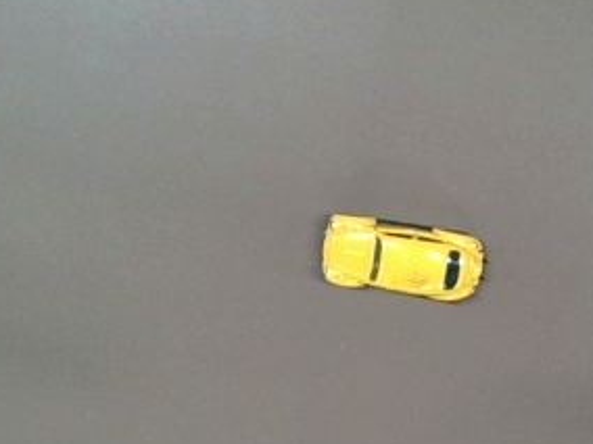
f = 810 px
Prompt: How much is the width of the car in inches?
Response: 1.7

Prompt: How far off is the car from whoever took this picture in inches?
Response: 20.2

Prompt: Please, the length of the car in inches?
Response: 4.1

